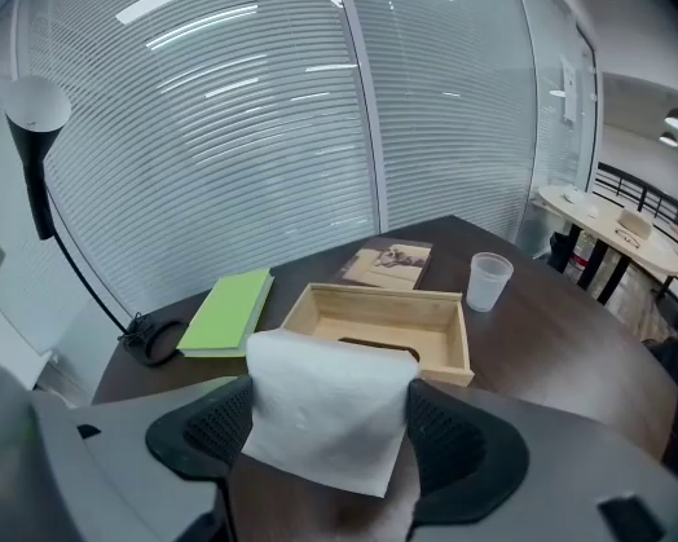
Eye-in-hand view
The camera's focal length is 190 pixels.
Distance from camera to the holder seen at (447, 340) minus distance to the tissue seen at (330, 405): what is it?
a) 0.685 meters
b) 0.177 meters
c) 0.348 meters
b
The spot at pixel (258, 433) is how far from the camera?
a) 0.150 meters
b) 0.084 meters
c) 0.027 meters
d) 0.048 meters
b
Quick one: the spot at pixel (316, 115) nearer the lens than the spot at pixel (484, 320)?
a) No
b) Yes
a
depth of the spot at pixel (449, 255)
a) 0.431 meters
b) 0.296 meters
a
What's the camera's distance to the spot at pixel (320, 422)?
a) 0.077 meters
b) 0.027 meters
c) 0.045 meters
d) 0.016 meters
a
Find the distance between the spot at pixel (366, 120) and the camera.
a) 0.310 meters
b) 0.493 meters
b
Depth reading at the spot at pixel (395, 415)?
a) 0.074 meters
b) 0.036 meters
a
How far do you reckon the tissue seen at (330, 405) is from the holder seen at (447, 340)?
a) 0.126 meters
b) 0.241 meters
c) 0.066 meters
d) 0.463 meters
b
